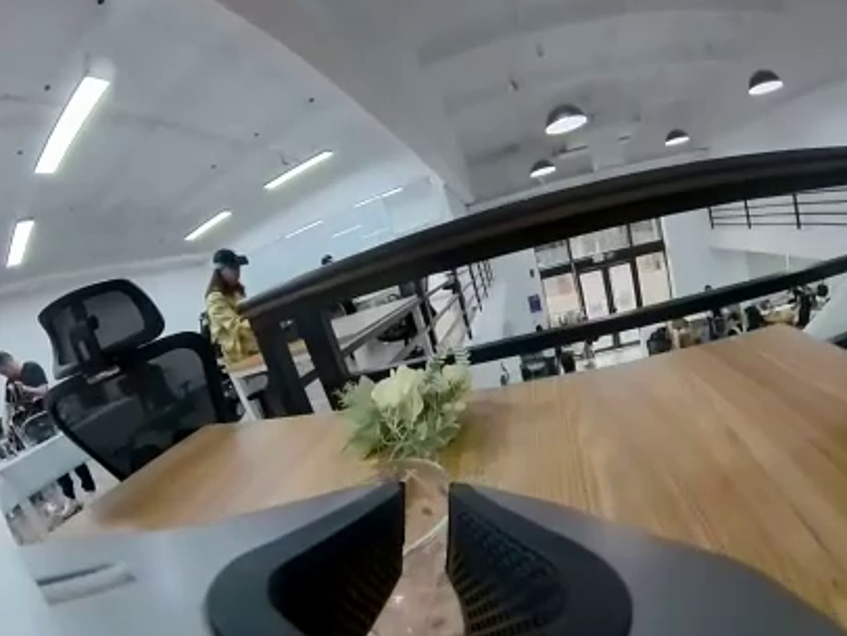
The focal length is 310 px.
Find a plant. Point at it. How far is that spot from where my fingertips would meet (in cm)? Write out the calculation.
Where the fingertips would meet: pixel (413, 488), depth ≈ 10.7 cm
Plant: pixel (401, 416), depth ≈ 36.7 cm
Forward = object depth - fingertip depth = 36.7 - 10.7 = 26.0 cm
Right of the fingertips ≈ -3.0 cm
Down from the fingertips ≈ 3.6 cm
Straight-line distance = √(forward² + right² + down²) = √(26.0² + (-3.0)² + 3.6²) = 26.4 cm
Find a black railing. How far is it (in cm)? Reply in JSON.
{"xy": [666, 190], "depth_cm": 42.6}
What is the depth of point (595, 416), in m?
0.330
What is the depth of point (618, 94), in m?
4.353
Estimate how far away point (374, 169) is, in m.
4.931
